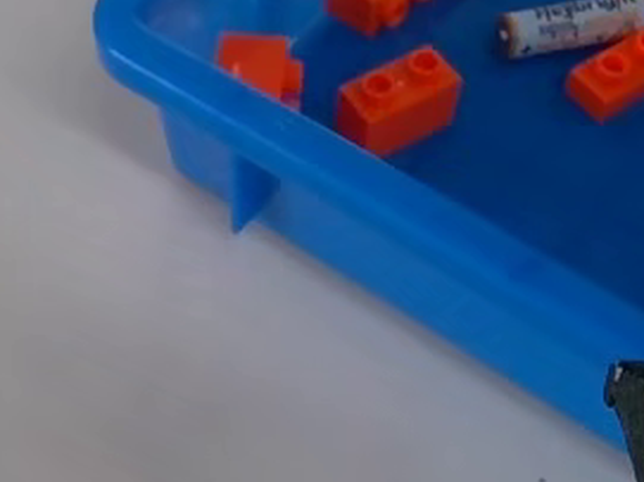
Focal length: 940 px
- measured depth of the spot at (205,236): 25 centimeters
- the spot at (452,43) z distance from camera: 29 centimeters
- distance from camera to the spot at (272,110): 20 centimeters
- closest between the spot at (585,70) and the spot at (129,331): the spot at (129,331)
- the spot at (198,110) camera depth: 21 centimeters
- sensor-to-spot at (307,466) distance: 22 centimeters
